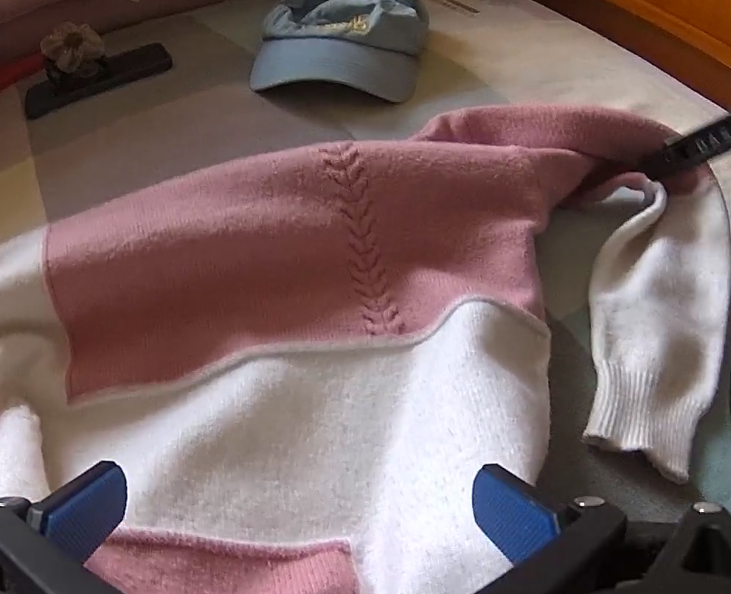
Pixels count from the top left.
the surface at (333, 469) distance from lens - 9.2 in
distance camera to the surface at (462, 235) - 12.8 in
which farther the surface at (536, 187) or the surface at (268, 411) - the surface at (536, 187)
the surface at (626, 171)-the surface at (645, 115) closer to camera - the surface at (626, 171)
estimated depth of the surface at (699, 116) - 20.6 in
